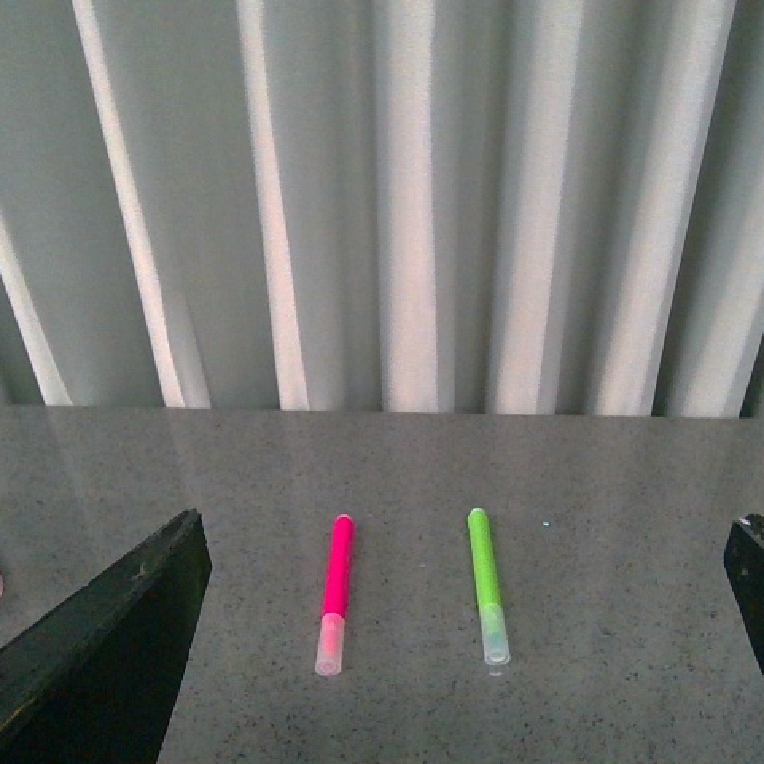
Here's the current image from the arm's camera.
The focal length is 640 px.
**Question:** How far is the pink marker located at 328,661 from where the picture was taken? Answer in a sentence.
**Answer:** Along the camera's viewing axis, the pink marker located at 328,661 is 38.9 centimetres out.

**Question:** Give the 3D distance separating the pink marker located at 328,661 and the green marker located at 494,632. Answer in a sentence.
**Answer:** The vector from the pink marker located at 328,661 to the green marker located at 494,632 has a length of 10.6 centimetres.

